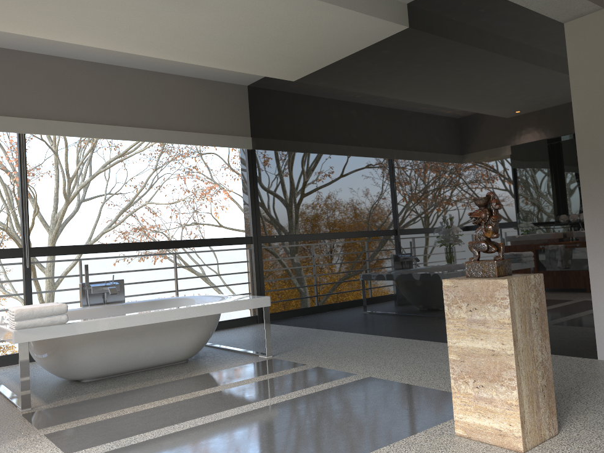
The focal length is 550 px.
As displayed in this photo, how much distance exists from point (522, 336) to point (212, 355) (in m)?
3.15

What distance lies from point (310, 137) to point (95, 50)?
2.35m

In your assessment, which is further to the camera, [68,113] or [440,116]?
[68,113]

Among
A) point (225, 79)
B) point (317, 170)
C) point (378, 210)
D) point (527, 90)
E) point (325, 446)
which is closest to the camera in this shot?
point (325, 446)

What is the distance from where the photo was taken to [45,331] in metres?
3.52

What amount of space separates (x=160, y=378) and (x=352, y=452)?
2133 mm

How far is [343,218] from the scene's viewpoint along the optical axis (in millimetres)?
5596

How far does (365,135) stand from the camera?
5.31 meters

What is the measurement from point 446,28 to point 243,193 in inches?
279

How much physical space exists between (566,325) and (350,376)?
5.12ft

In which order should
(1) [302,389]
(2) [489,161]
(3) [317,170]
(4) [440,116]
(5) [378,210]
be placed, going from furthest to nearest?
(3) [317,170]
(5) [378,210]
(4) [440,116]
(2) [489,161]
(1) [302,389]

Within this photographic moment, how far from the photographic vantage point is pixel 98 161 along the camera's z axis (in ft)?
24.4

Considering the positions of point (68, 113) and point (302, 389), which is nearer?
point (302, 389)

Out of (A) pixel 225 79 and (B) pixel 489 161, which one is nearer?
(B) pixel 489 161

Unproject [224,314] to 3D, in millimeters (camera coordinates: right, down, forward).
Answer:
(-1183, 1336, 8319)

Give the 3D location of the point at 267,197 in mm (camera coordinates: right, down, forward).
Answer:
(-416, -353, 6646)

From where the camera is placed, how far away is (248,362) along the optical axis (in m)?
4.45

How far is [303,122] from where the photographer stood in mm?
6059

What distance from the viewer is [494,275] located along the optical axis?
2.37m

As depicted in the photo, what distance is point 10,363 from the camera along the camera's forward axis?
5.08 metres

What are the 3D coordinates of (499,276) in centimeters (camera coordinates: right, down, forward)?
(86, 22, 237)

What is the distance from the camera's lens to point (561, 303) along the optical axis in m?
3.86

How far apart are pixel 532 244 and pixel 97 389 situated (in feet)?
10.8
